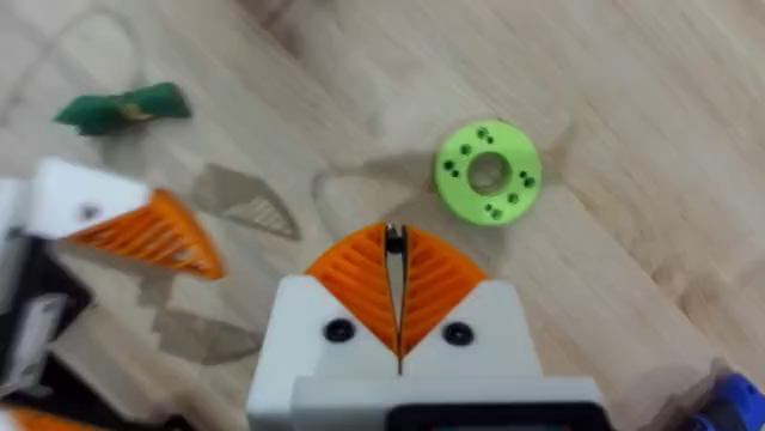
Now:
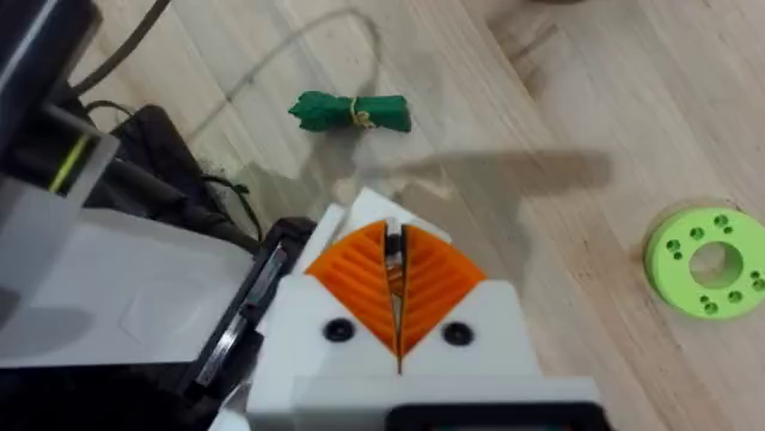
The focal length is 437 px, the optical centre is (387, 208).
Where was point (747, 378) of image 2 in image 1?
[549, 269]
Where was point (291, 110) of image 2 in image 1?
[61, 118]
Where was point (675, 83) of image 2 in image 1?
[417, 17]
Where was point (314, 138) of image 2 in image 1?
[99, 144]
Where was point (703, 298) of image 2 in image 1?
[488, 207]
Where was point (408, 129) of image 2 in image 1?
[188, 115]
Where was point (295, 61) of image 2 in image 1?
[59, 71]
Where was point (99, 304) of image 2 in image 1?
out of view
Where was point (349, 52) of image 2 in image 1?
[110, 50]
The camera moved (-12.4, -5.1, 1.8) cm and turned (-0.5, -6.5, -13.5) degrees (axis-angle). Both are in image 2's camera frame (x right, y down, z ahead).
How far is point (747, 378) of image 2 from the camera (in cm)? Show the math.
In image 1: (549, 269)
Lens distortion: small
Without the rotation = (549, 269) rotated by (0.5, 6.5, 13.5) degrees = (588, 312)
Disparity in x = 588 - 747 = -159 px
Pixels from centre = 588 - 387 = 201 px
Depth = (focal length * move right - pixels from centre * move ahead) / disparity = (437 * (-12.4) - 201 * 1.8) / (-159) = (-5418.8 - 361.8) / (-159) = -5780.6 / (-159) = 36.4 cm
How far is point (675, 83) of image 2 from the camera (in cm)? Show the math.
In image 1: (417, 17)
Lens distortion: small
Without the rotation = (417, 17) rotated by (0.5, 6.5, 13.5) degrees = (513, 27)
Disparity in x = 513 - 675 = -162 px
Pixels from centre = 513 - 387 = 126 px
Depth = (focal length * move right - pixels from centre * move ahead) / disparity = (437 * (-12.4) - 126 * 1.8) / (-162) = (-5418.8 - 226.8) / (-162) = -5645.6 / (-162) = 34.8 cm
